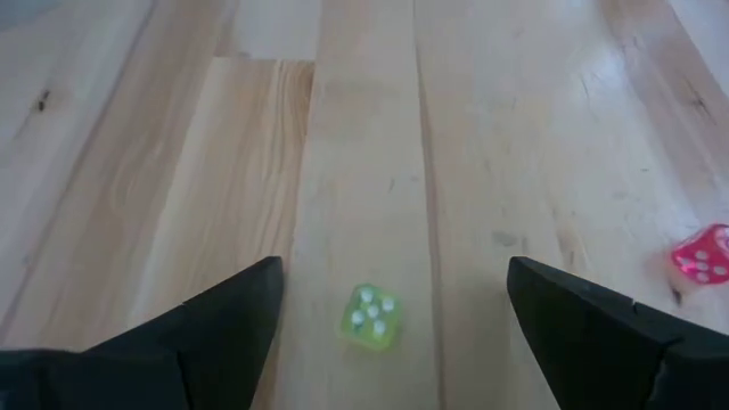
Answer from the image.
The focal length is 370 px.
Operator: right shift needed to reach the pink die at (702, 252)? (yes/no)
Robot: yes
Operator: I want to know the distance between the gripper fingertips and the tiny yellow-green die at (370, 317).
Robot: approx. 1.7 cm
